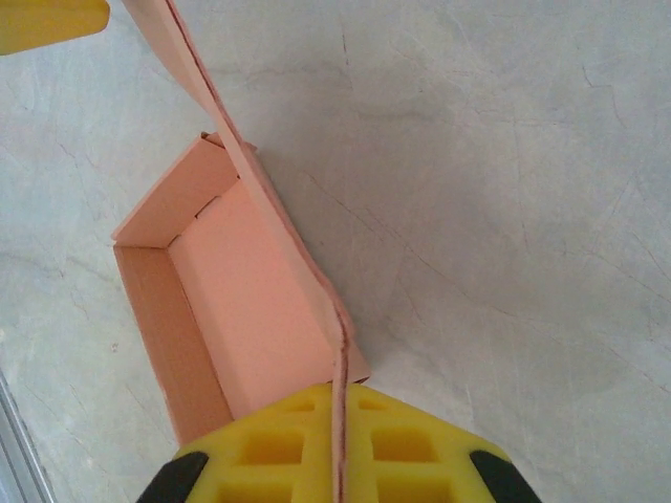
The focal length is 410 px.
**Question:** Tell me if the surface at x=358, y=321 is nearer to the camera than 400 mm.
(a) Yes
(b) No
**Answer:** (a)

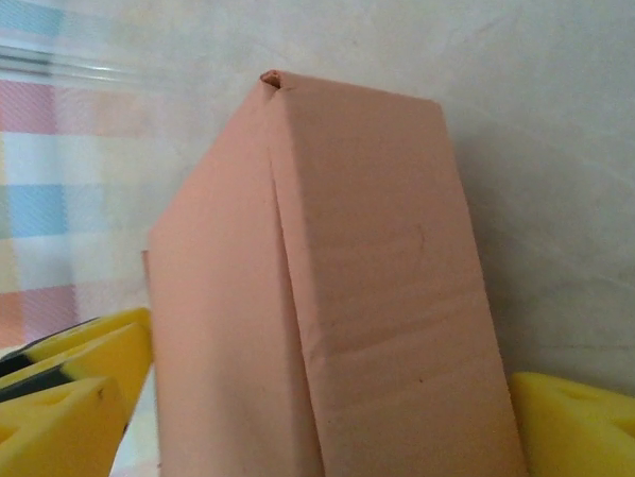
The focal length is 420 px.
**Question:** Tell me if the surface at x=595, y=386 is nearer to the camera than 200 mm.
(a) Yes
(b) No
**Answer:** (a)

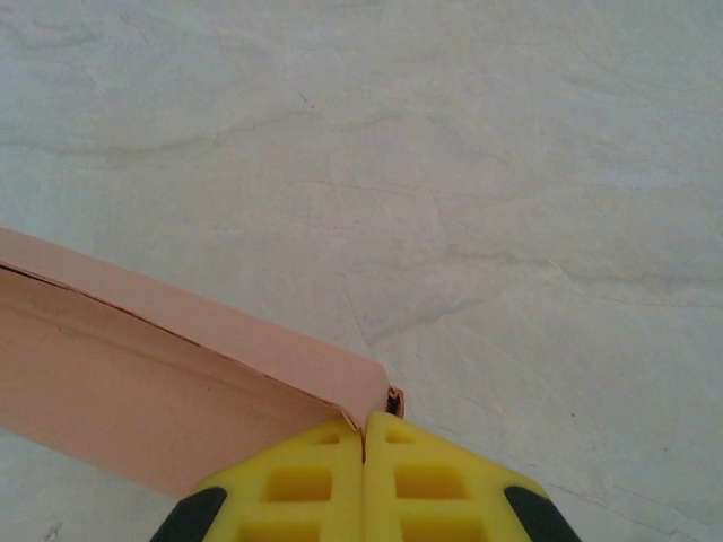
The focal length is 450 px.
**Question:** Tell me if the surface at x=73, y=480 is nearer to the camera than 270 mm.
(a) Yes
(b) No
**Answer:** (a)

